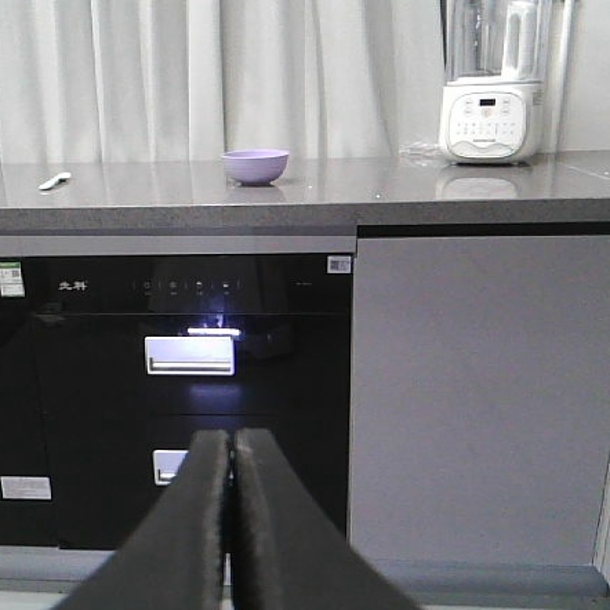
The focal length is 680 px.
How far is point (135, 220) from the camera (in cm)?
116.0
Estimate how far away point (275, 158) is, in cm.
127.2
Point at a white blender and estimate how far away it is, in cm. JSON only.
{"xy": [492, 84], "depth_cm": 137.3}
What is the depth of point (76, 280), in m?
1.22
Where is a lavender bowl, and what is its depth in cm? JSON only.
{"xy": [257, 164], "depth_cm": 127.1}
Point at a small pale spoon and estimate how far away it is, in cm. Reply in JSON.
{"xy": [54, 178], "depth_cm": 141.7}
